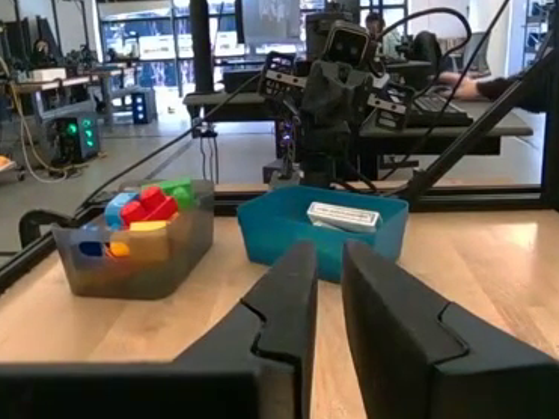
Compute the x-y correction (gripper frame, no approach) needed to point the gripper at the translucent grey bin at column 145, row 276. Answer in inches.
left 6.0 inches / down 8.9 inches
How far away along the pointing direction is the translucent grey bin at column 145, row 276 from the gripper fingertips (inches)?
roughly 13.7 inches
